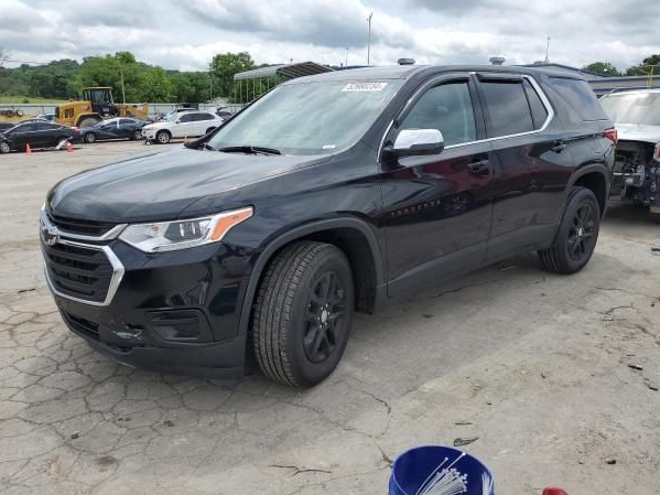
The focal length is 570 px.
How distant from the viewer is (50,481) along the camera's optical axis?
2.47m

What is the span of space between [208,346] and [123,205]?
0.80m

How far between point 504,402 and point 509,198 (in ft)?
5.60

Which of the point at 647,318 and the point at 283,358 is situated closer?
the point at 283,358

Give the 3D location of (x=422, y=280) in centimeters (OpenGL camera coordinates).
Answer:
(60, -22, -371)

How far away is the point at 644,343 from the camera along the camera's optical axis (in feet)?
12.7

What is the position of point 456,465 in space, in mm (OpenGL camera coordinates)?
(419, -721, -1877)

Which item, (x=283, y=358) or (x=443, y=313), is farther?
(x=443, y=313)

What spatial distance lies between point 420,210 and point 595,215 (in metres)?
2.63

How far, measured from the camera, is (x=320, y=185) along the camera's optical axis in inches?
120

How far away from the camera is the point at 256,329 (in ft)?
9.49

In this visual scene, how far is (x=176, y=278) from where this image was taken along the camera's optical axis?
2631mm

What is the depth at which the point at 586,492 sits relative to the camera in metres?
2.39

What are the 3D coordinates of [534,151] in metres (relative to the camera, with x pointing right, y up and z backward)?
(1.60, 0.75, -4.45)

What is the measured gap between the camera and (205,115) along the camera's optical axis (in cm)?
2677

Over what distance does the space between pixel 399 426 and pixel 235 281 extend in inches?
43.3

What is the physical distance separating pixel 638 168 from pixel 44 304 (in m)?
6.71

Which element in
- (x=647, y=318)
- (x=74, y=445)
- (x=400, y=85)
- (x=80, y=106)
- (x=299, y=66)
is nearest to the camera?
(x=74, y=445)

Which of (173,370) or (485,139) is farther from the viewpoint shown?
(485,139)

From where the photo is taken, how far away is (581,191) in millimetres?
5093

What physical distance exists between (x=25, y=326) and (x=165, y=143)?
2287 cm

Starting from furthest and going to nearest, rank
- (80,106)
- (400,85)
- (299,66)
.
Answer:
(80,106) → (299,66) → (400,85)

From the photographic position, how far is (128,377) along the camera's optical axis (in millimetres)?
3369
